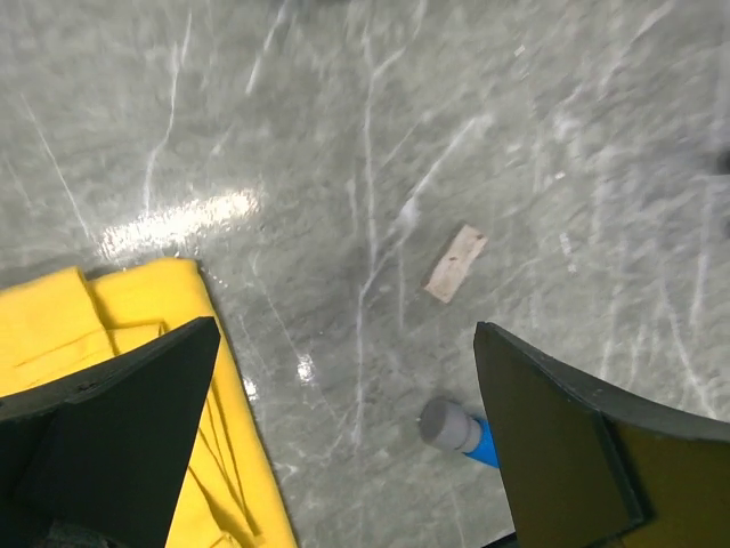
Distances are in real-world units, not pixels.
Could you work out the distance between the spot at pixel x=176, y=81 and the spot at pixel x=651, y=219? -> 36.3 cm
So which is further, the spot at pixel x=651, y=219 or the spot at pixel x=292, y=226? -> The spot at pixel x=651, y=219
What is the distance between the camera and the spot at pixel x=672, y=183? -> 35.5 cm
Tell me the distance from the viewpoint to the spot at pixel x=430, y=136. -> 31.0 cm
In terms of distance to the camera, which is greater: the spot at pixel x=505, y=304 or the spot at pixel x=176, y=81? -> The spot at pixel x=505, y=304
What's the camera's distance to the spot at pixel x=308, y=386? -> 30.4 cm
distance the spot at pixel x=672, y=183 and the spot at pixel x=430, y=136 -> 20.8 cm
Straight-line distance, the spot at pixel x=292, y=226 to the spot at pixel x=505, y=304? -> 16.5 cm
